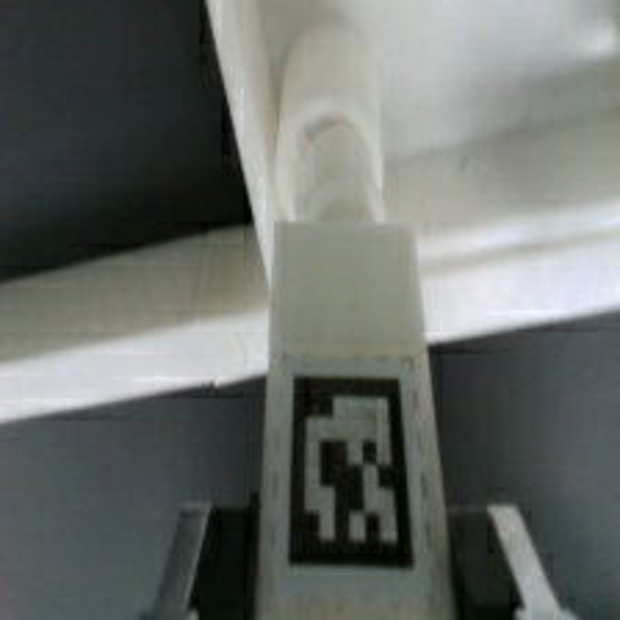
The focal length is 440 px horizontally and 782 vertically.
Tell me how far into the scene the spot at pixel (x=549, y=532) sits, measured from the camera.
Options: 27.4 cm | 55.3 cm
27.4 cm
Estimate the distance that separates the spot at pixel (x=563, y=244) and the spot at pixel (x=549, y=532).
Options: 6.2 cm | 10.3 cm | 17.2 cm
17.2 cm
Tell me the distance between the camera and the spot at pixel (x=563, y=244).
Options: 14.3 cm | 33.7 cm | 21.9 cm
14.3 cm
Give the depth of the spot at pixel (x=300, y=84) relative to the camera.
Options: 13.3 cm | 8.9 cm
13.3 cm
distance the spot at pixel (x=261, y=103) and the spot at pixel (x=253, y=189)
1.5 cm
I'd like to know the distance between the spot at pixel (x=222, y=239) and the spot at pixel (x=300, y=84).
Options: 8.9 cm | 6.2 cm
6.2 cm
Going by depth from the camera, is the spot at pixel (x=253, y=189) the nearer one relative to the spot at pixel (x=62, y=496)?
Options: No | Yes
Yes
Say the depth of the spot at pixel (x=261, y=103).
Options: 19.2 cm | 13.4 cm
13.4 cm
